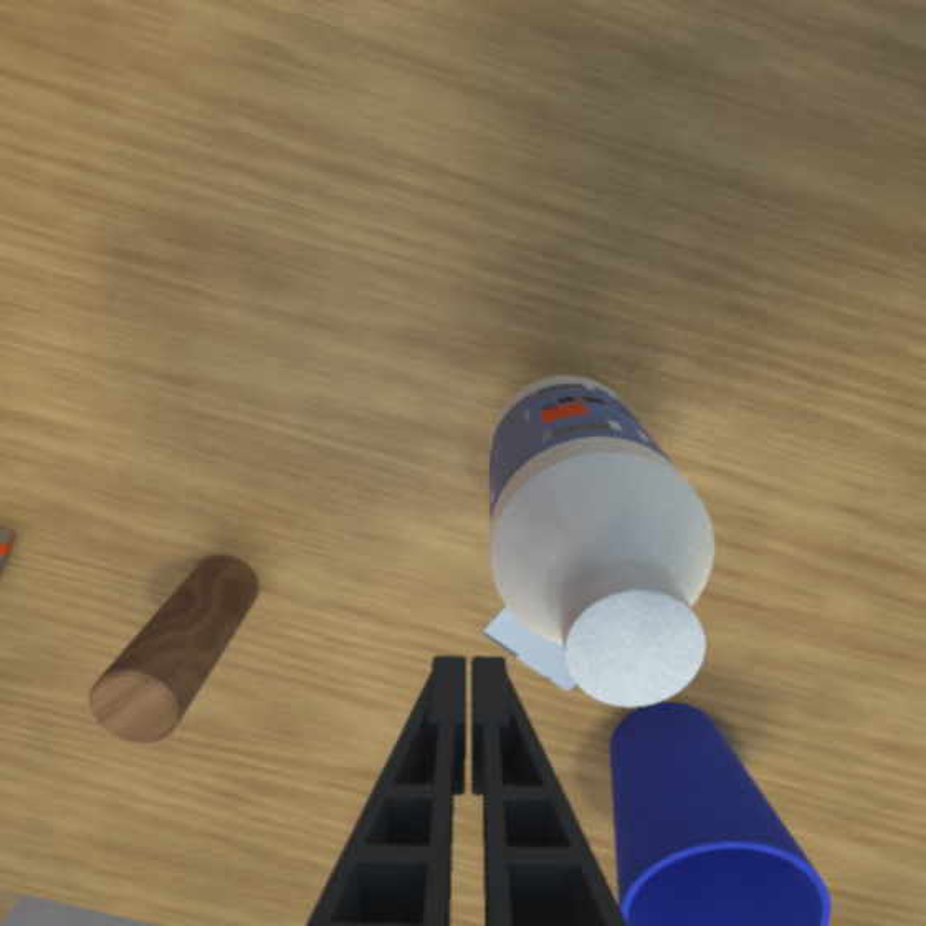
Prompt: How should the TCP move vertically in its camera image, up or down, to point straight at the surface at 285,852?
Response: Down

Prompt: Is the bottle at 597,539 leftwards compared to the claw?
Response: No

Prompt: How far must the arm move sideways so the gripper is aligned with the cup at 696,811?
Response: Right: 3.4 inches

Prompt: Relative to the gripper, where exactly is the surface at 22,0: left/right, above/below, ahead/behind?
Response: Left: 6.1 inches, up: 6.0 inches and forward: 6.6 inches

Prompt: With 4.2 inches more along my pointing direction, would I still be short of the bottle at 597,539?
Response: No

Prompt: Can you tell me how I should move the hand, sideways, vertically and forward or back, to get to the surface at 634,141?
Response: Right: 2.3 inches, up: 4.2 inches and forward: 6.4 inches

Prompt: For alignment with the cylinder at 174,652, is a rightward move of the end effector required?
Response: No

